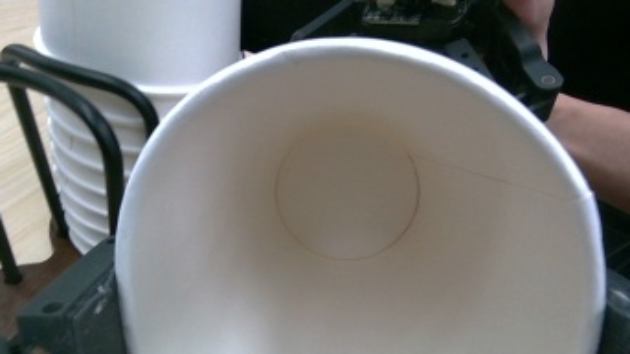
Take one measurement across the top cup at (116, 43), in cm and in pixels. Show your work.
Actual size ≈ 7.8 cm
Edges: (45, 43), (239, 43)
Size in the image = 239 − 45 = 194 px
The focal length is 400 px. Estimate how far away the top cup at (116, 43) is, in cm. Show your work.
Depth = focal length × actual size ÷ size in the image = 400 × 7.8 ÷ 194 = 16.1 cm
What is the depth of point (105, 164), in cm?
13.6
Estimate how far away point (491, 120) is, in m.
0.065
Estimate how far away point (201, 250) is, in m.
0.094
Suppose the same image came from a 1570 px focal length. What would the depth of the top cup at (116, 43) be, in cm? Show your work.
Depth = focal length × actual size ÷ size in the image = 1570 × 7.8 ÷ 194 = 63.1 cm
